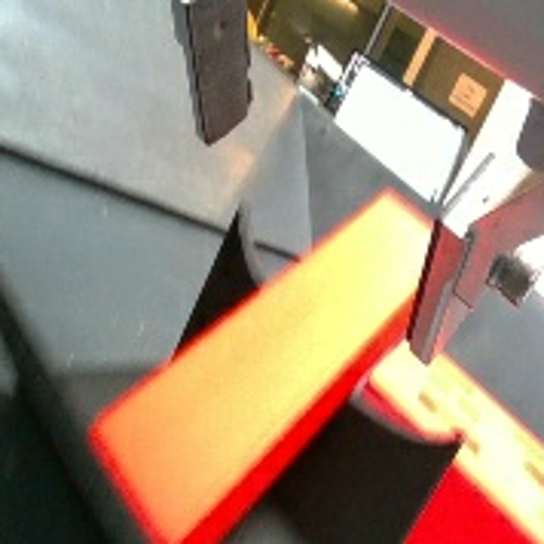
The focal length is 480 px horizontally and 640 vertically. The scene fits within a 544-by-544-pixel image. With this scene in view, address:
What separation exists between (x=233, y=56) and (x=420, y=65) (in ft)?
11.12

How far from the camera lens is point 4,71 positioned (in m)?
0.31

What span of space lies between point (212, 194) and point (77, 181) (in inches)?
5.96

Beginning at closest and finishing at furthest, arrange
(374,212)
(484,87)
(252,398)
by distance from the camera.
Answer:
(252,398) → (374,212) → (484,87)

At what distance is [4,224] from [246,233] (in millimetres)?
131

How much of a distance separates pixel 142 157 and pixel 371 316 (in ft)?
0.94

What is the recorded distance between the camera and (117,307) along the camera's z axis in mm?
258

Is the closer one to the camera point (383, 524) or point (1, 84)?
point (383, 524)

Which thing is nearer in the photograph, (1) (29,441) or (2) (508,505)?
(1) (29,441)

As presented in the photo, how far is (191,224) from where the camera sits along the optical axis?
0.46m

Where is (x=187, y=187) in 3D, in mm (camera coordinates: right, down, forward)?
(-78, -59, 453)

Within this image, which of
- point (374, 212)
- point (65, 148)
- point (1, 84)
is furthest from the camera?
point (65, 148)

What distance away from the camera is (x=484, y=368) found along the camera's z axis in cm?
54.5

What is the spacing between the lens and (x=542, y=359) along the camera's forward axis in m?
0.52

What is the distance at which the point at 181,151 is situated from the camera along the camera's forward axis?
0.46 m

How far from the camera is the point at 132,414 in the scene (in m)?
0.14

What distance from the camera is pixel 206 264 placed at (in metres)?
0.40

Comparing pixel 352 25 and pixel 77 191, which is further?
pixel 352 25

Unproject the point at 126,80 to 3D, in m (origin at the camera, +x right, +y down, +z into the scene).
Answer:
(-0.121, -0.119, 0.409)

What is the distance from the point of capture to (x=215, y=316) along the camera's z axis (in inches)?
8.61

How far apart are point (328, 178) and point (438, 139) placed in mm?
1725

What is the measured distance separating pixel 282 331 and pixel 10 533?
9.1 cm

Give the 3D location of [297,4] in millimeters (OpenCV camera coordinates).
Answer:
(219, -1660, 4012)
